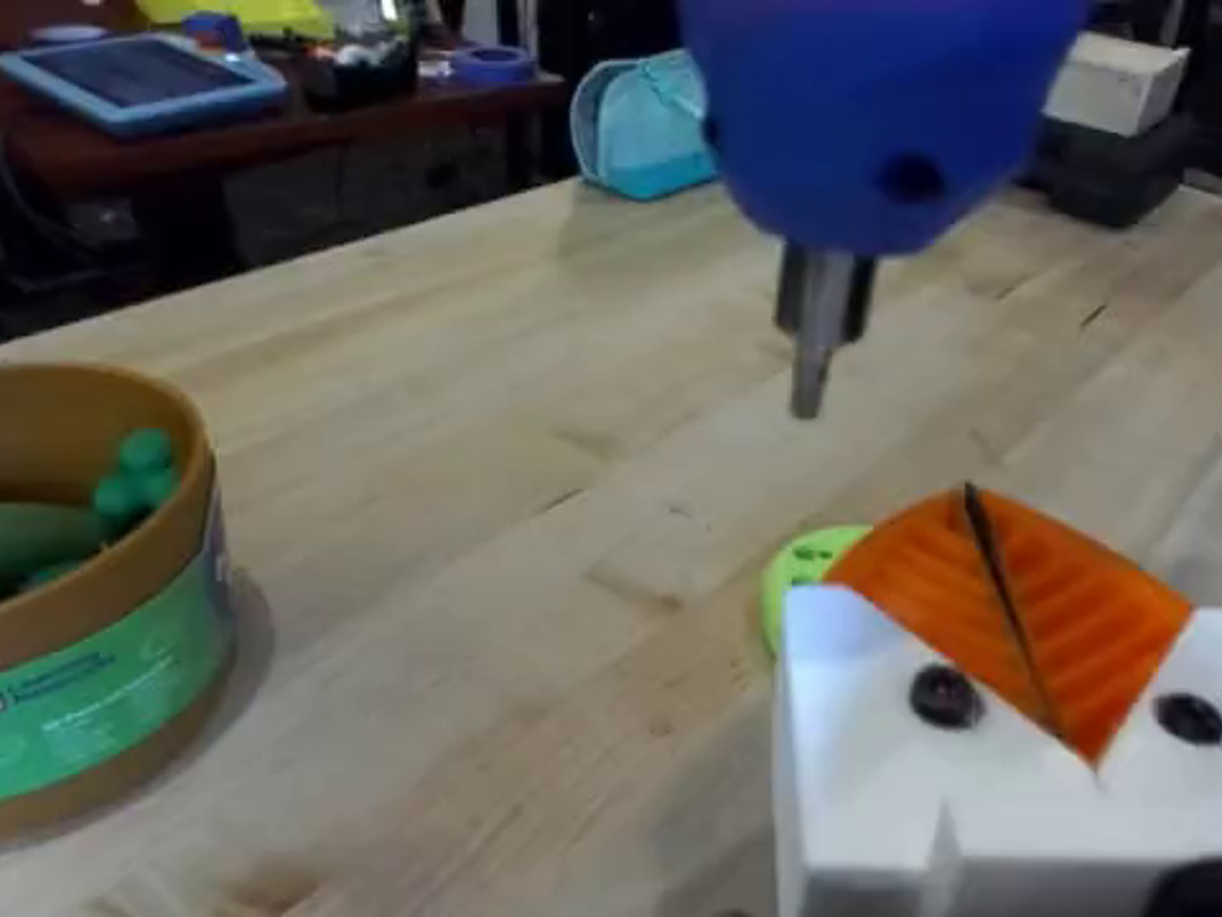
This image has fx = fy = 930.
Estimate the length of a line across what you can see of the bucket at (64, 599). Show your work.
Real size ≈ 15.1 cm
Edges: (85, 368), (85, 811)
Size in the image = 811 - 368 = 443 px
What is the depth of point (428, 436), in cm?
46.8
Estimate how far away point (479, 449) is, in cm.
46.3
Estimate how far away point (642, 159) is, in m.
0.733
